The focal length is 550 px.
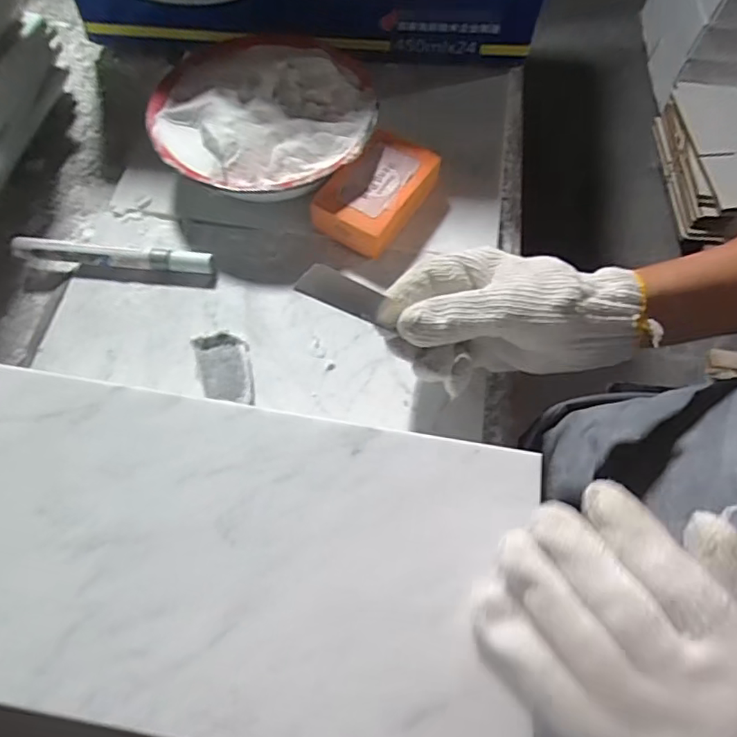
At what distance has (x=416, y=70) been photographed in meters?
0.507

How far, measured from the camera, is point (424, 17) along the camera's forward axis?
475mm

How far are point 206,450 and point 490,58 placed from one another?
43.4 centimetres

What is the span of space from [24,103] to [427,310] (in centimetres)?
38.7

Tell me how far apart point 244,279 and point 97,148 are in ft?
0.682

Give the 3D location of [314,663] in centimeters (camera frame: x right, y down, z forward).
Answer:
(-2.4, 13.1, 24.2)

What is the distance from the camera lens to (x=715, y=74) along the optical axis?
4.444 ft

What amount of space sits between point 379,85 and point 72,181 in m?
0.282

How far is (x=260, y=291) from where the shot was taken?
0.396 m

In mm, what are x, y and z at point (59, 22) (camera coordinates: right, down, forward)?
(-325, -365, 578)

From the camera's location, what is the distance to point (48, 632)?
0.248 metres

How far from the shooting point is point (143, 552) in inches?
10.38

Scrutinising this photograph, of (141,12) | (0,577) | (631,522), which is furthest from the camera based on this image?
(141,12)

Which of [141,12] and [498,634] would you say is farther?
[141,12]

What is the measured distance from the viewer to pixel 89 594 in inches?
10.06

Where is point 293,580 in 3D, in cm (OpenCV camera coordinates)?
(-3.5, 10.0, 25.8)

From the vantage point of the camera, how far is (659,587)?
0.212 metres

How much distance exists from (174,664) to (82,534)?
0.077 metres

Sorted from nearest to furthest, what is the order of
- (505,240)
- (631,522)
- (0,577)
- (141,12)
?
(631,522)
(0,577)
(505,240)
(141,12)

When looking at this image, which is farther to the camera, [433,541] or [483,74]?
[483,74]

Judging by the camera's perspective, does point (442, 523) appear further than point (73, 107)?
No

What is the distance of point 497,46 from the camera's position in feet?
1.607

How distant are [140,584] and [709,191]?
1426 mm
